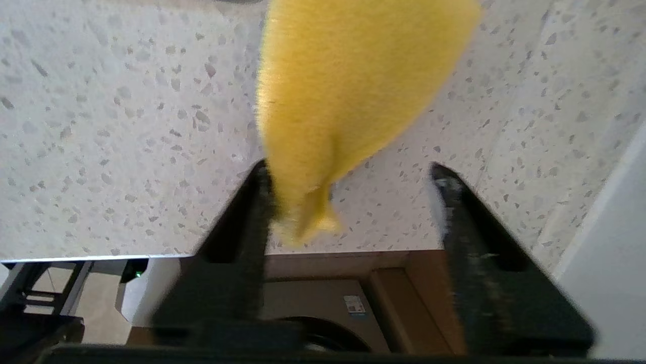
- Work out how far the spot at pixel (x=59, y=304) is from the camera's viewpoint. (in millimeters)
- 649 millimeters.
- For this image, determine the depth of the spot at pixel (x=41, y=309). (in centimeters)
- 64.4 centimeters.
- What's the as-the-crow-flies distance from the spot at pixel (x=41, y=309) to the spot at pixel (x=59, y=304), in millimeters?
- 33 millimeters.
